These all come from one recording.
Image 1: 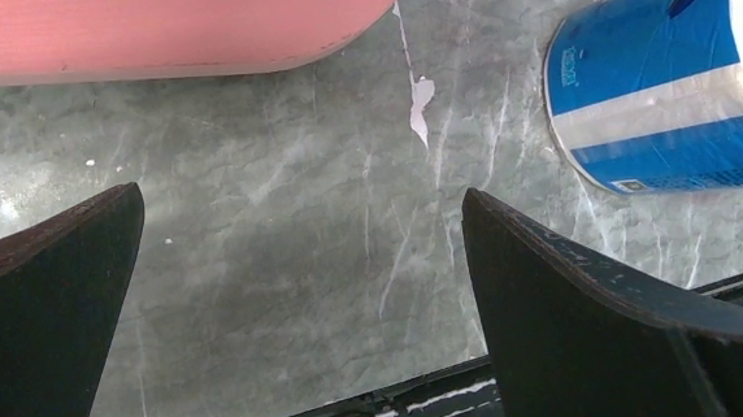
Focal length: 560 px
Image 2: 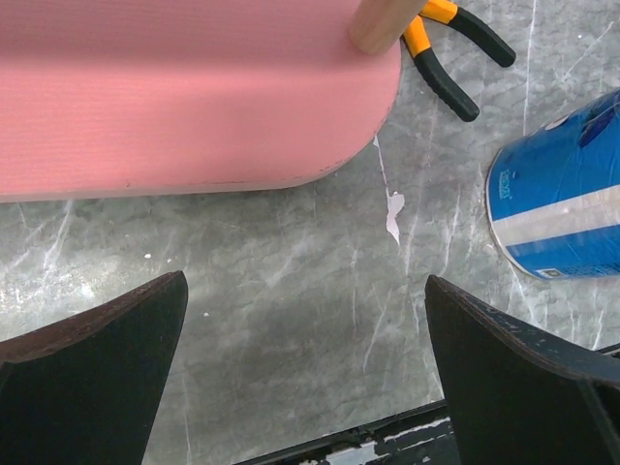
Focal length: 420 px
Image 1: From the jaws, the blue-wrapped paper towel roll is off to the right as seen in the photo.
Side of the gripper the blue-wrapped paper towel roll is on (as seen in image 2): right
